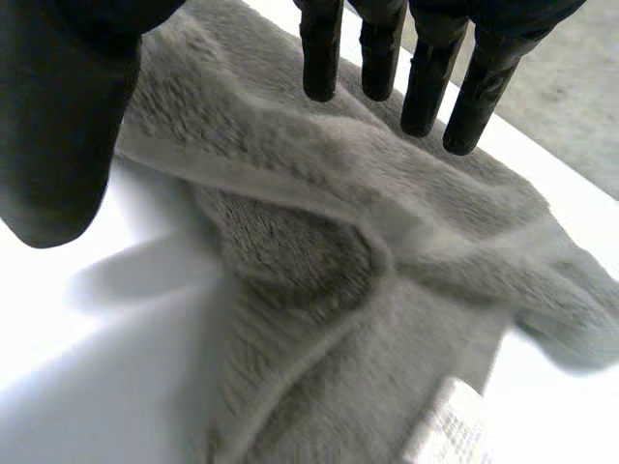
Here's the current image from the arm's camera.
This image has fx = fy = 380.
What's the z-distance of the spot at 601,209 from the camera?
~21.1 inches
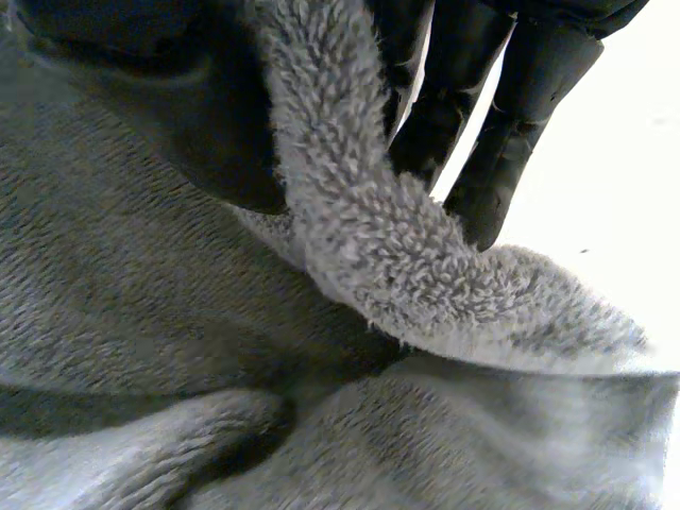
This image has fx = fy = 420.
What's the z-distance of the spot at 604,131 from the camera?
~20.2 inches
